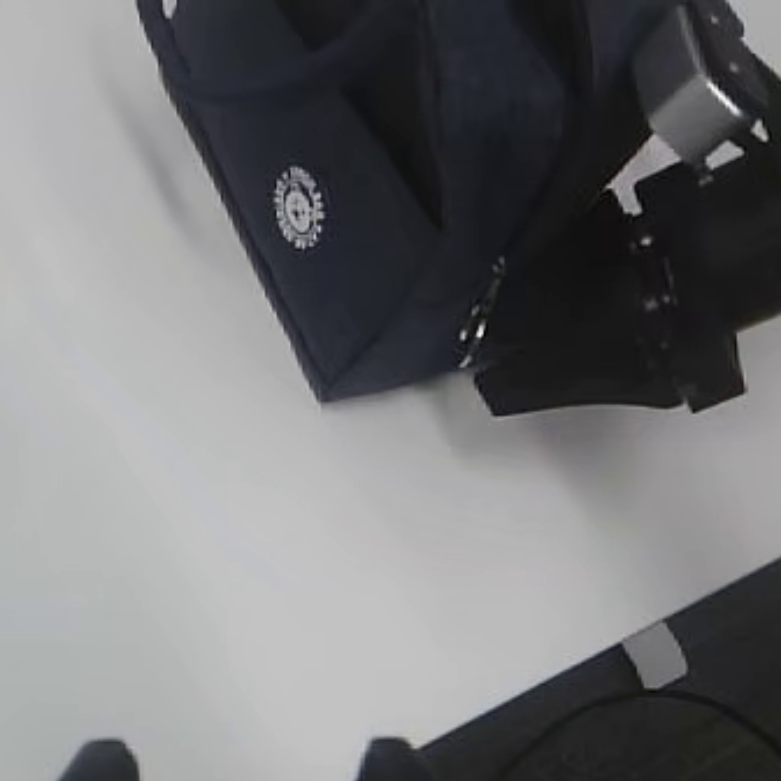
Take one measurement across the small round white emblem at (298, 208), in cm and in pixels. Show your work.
Actual span: about 3.7 cm
Endpoints: (298, 166), (298, 249)
Apparent span = 249 - 166 = 83 px
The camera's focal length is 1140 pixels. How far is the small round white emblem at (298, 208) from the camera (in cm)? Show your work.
Distance from the camera = focal length * actual span / apparent span = 1140 * 3.7 / 83 = 50.8 cm
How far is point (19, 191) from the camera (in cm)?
57.2
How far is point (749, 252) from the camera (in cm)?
38.0
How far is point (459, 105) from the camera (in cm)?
39.5
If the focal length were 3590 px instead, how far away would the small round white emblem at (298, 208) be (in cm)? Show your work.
Distance from the camera = focal length * actual span / apparent span = 3590 * 3.7 / 83 = 160.0 cm
